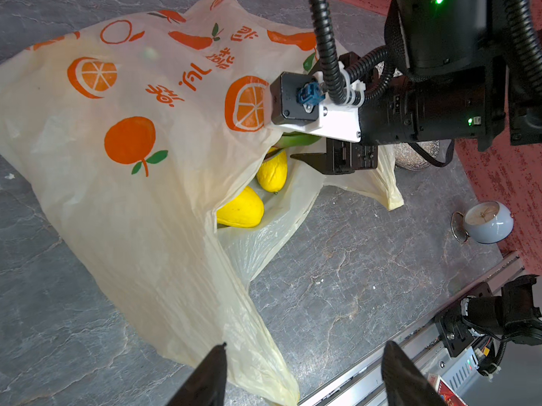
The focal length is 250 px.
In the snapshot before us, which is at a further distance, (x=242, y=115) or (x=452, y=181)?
(x=452, y=181)

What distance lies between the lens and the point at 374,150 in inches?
10.35

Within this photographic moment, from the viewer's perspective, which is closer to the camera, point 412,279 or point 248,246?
point 248,246

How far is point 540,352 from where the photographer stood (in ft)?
1.661

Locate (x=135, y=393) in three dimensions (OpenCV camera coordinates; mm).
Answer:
(-129, 173, 262)

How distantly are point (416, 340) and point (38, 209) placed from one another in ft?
1.752

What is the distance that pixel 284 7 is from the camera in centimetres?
55.1

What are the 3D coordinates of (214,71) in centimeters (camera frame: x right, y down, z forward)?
(-4.9, -11.0, 24.2)

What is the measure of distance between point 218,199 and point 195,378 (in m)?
0.123

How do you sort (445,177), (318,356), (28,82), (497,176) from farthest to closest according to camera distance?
(497,176)
(445,177)
(318,356)
(28,82)

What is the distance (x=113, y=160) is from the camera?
21.0 centimetres

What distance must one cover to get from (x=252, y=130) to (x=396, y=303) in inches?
14.58

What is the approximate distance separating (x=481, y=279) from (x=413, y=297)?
0.235 m

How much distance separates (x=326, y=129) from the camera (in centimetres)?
21.1

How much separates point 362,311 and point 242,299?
28.4 cm

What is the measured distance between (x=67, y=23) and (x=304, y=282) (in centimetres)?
43.9

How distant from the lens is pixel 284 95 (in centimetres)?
18.6

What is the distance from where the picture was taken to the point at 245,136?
0.212 metres

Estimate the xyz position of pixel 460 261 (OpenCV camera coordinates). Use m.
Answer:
(0.418, 0.120, 0.506)

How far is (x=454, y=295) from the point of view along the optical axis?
1.527 feet

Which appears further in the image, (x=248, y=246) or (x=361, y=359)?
(x=361, y=359)

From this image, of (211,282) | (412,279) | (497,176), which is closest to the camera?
(211,282)

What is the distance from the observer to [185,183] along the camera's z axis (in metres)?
0.195
